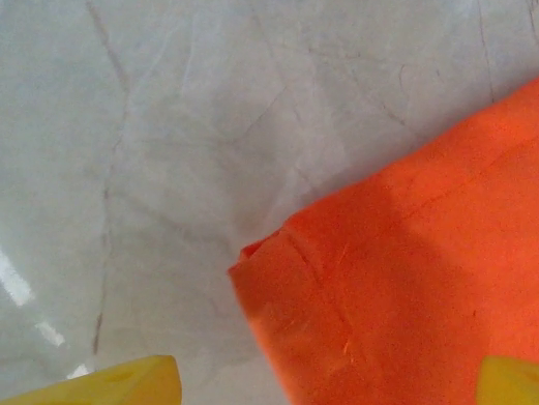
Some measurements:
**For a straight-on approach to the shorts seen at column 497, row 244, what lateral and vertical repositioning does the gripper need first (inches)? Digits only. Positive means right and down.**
[2.0, -0.5]

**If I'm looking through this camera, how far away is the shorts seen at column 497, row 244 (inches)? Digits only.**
4.7

